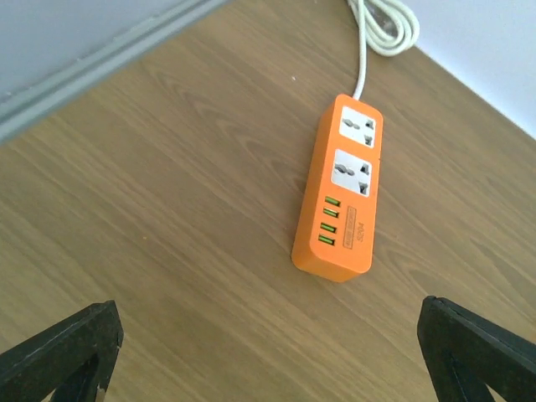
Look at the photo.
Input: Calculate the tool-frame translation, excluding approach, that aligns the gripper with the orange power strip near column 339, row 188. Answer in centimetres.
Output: right by 5.4 cm / down by 2.4 cm
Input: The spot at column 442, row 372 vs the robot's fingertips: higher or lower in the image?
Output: lower
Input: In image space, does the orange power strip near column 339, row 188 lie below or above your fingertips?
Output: above
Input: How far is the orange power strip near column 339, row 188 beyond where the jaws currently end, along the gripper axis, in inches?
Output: approx. 6.2 in
